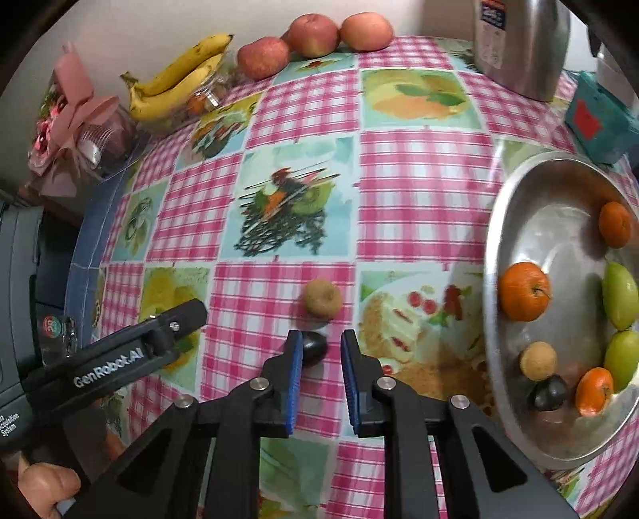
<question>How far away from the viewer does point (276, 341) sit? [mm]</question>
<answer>171</answer>
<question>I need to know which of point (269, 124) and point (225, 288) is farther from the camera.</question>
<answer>point (269, 124)</answer>
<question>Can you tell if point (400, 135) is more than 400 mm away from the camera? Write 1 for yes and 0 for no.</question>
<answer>0</answer>
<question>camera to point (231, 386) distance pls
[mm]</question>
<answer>172</answer>
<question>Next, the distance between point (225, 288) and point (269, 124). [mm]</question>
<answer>181</answer>
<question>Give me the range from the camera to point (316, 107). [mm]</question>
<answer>215</answer>
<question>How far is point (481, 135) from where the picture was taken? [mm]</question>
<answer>156</answer>
